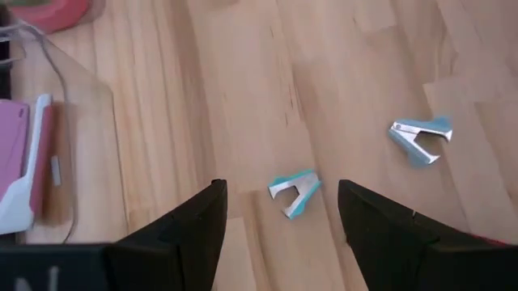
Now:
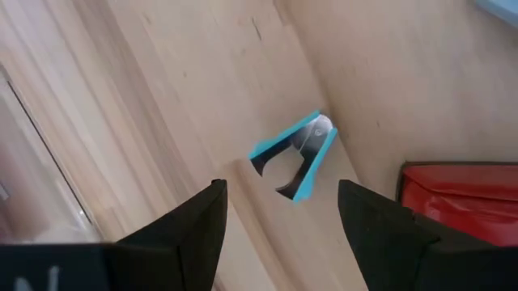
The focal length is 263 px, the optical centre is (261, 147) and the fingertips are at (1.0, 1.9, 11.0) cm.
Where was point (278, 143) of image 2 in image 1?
[286, 180]
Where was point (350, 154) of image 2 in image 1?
[324, 200]
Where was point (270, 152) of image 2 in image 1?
[281, 186]
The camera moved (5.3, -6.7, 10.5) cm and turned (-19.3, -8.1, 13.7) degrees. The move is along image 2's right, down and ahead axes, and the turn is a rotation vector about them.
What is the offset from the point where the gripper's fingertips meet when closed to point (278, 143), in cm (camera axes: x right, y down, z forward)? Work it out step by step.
In image 1: (286, 180)
Lens distortion: small
Without the rotation = (286, 180) rotated by (19.3, 8.1, -13.7) degrees = (322, 79)
Parallax in y = 79 - 143 = -64 px
Pixels from centre = 79 - 147 = -68 px
Depth = (focal length * move down - pixels from centre * move ahead) / parallax = (263 * (-6.7) - (-68) * 10.5) / (-64) = (-1762.1 - (-714)) / (-64) = -1048.1 / (-64) = 16.4 cm
Right of the camera = (x - centre x) * depth / focal length = (278 - 261) * 16.4 / 263 = 1.1 cm
Down from the camera = (y - centre y) * depth / focal length = (143 - 147) * 16.4 / 263 = -0.2 cm
From the fingertips = (right, down, depth) - fingertips = (1.1, -0.2, 16.4) - (1.0, 1.9, 11.0) = (0.1, -2.1, 5.4) cm
Between the fingers? no
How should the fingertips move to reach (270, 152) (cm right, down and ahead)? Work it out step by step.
In image 1: (281, 186)
Lens distortion: small
Without the rotation = (281, 186) rotated by (19.3, 8.1, -13.7) degrees = (318, 86)
Parallax in y = 86 - 152 = -66 px
Pixels from centre = 86 - 147 = -61 px
Depth = (focal length * move down - pixels from centre * move ahead) / parallax = (263 * (-6.7) - (-61) * 10.5) / (-66) = (-1762.1 - (-640.5)) / (-66) = -1121.6 / (-66) = 17.0 cm
Right of the camera = (x - centre x) * depth / focal length = (270 - 261) * 17.0 / 263 = 0.6 cm
Down from the camera = (y - centre y) * depth / focal length = (152 - 147) * 17.0 / 263 = 0.3 cm
From the fingertips = (right, down, depth) - fingertips = (0.6, 0.3, 17.0) - (1.0, 1.9, 11.0) = (-0.4, -1.6, 6.0) cm
Between the fingers? no
